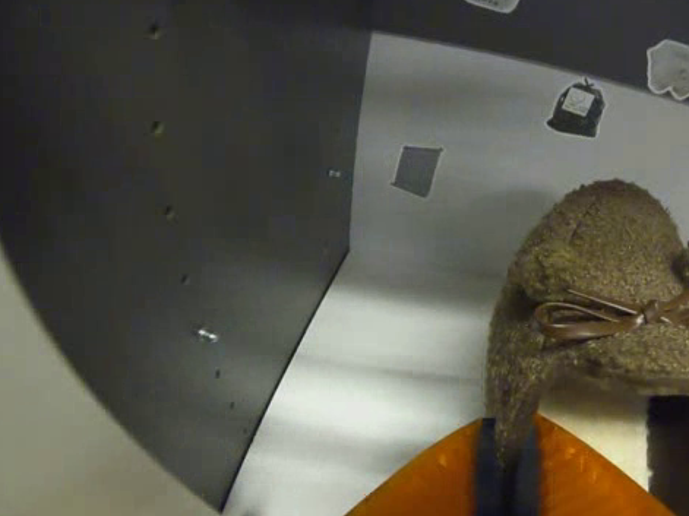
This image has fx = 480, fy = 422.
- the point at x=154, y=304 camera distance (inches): 5.9
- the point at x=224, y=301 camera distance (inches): 8.1
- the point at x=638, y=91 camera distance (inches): 9.9
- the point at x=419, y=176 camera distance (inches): 13.6
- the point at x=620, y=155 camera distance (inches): 11.3
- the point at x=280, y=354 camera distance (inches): 11.7
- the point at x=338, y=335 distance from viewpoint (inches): 13.5
